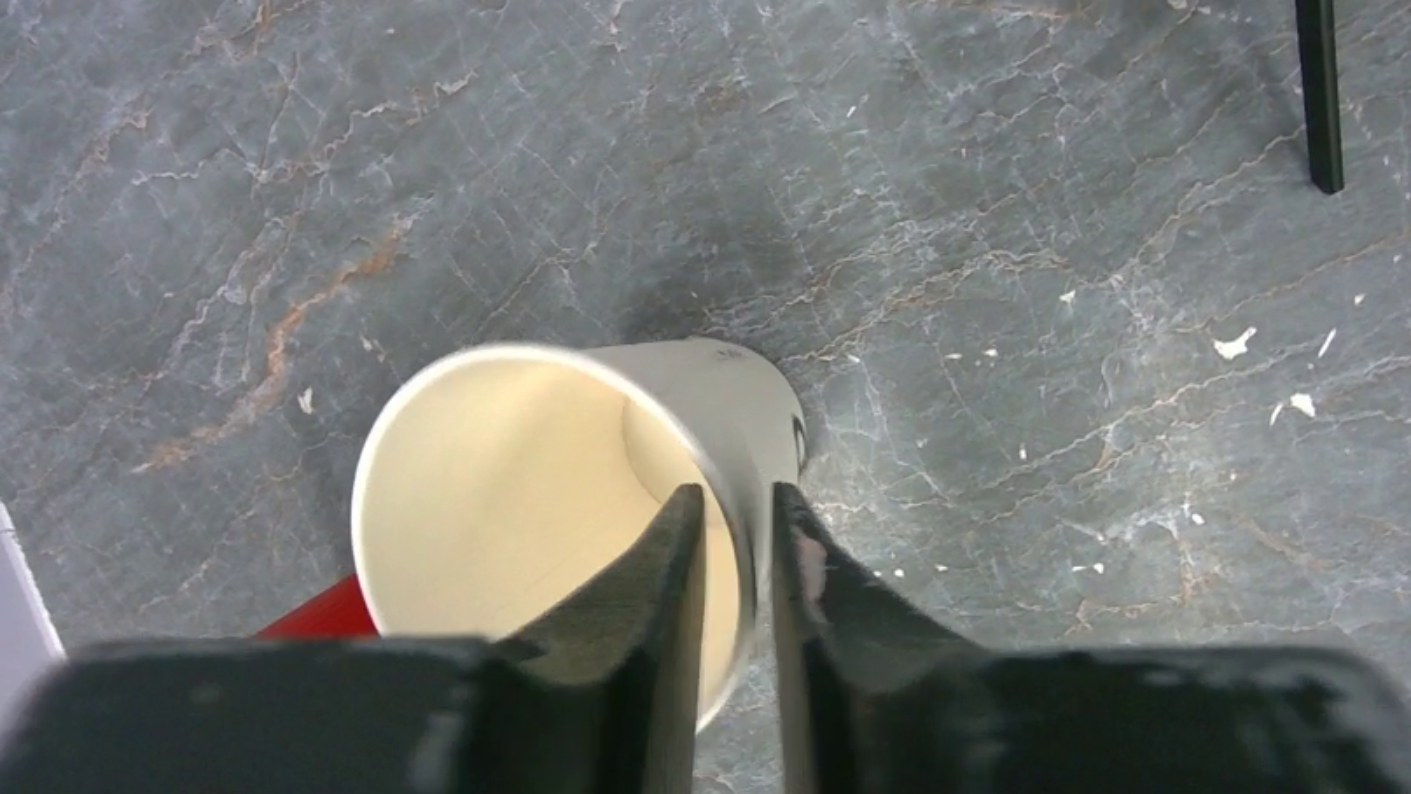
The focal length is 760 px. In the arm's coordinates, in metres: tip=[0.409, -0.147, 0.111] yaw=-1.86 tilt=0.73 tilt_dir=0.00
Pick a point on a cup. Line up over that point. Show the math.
Cup: pixel (535, 445)
Spot straight below the gripper: (793, 434)
Gap right in the picture ≈ -0.058 m
Gap up in the picture ≈ 0.003 m
Picture right, in the arm's axes = (cos(yaw), sin(yaw)) = (cos(-1.86), sin(-1.86)) = (-0.285, -0.958)
Picture up, in the arm's axes = (-sin(yaw), cos(yaw)) = (0.958, -0.285)
Move = gap right × picture right + gap up × picture up = -0.058 × (-0.285, -0.958) + 0.003 × (0.958, -0.285) = (0.019, 0.055) m
Target = tip + move = (0.409, -0.147) + (0.019, 0.055) = (0.428, -0.092) m
Length of the move = √(0.019² + 0.055²) = 0.058 m
Lined up to begin with (within 0.02 m)? 0.058 ≥ 0.02, so no
